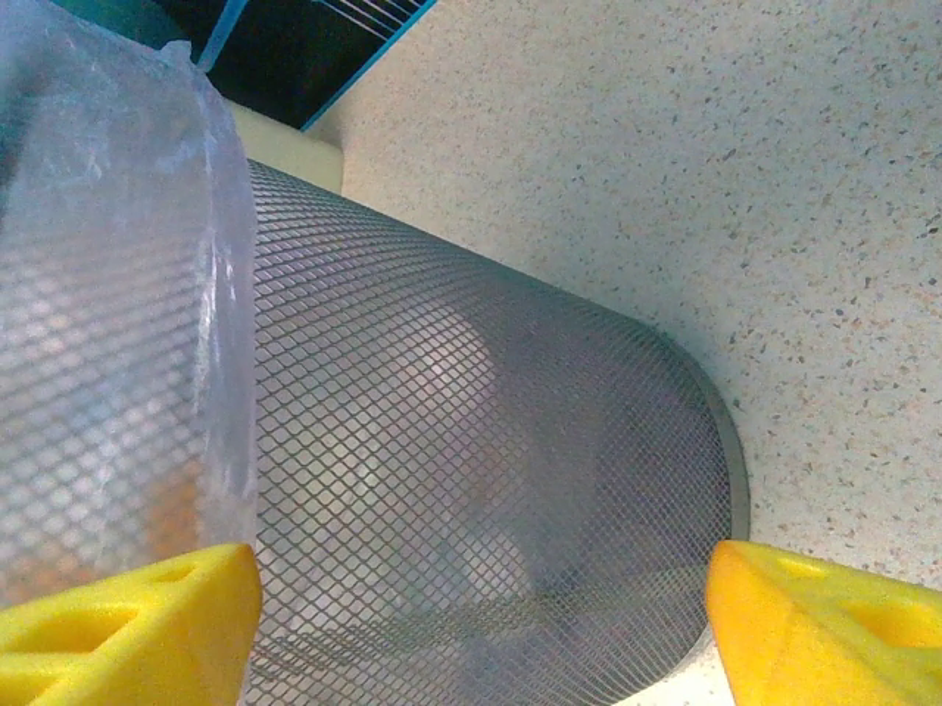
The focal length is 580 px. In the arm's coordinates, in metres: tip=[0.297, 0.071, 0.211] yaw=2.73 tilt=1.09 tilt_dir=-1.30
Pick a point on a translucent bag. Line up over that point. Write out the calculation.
Translucent bag: at (128, 214)
Going straight down, the gripper lands at: (898, 546)
Gap right in the picture ≈ -0.046 m
Gap up in the picture ≈ 0.068 m
Picture right, in the arm's axes = (cos(yaw), sin(yaw)) = (cos(2.73), sin(2.73)) = (-0.916, 0.400)
Picture up, in the arm's axes = (-sin(yaw), cos(yaw)) = (-0.400, -0.916)
Move = gap right × picture right + gap up × picture up = -0.046 × (-0.916, 0.400) + 0.068 × (-0.400, -0.916) = (0.015, -0.081) m
Target = tip + move = (0.297, 0.071) + (0.015, -0.081) = (0.312, -0.010) m
Length of the move = √(0.015² + (-0.081)²) = 0.082 m
Lined up already (within 0.02 m)? 0.082 ≥ 0.02, so no
